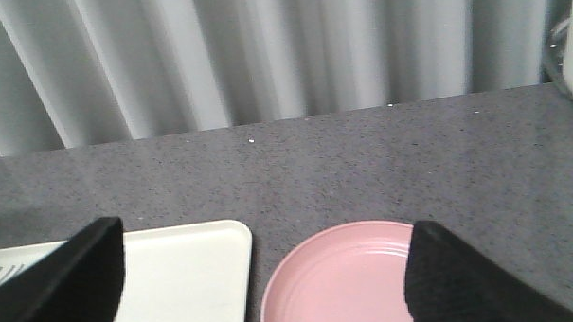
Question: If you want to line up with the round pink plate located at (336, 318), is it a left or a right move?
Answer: Right.

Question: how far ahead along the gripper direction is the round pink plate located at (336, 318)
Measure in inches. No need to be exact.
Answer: 9 in.

